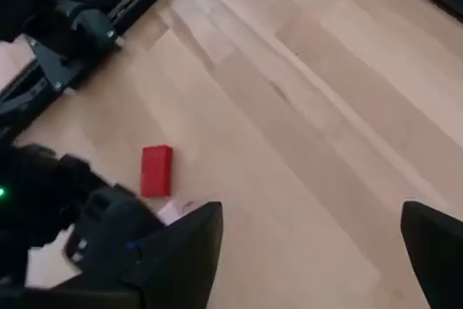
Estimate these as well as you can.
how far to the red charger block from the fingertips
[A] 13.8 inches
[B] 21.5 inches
A

